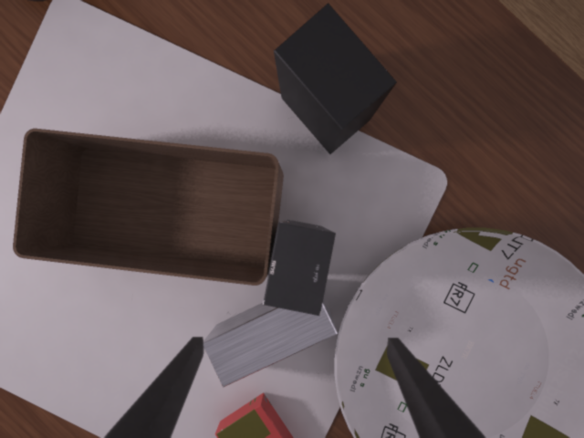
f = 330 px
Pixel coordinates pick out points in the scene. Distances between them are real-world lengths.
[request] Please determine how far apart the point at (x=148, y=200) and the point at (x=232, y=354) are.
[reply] 0.16 m.
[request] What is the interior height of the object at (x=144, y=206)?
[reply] 0.06 m.
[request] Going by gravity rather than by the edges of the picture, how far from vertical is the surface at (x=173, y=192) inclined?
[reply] 90 deg.
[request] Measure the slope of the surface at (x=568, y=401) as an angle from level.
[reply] 20 deg.
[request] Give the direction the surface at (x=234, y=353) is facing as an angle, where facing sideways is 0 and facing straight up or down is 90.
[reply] 90 deg.
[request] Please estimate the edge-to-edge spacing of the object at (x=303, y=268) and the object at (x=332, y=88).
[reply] 0.07 m.
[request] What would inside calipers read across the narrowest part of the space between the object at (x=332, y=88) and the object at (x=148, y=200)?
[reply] 0.04 m.
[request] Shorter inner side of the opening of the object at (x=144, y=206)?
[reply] 0.09 m.
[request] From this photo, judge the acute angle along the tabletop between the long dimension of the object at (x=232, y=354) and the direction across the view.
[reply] 26 deg.
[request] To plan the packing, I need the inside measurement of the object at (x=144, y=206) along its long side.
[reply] 0.19 m.
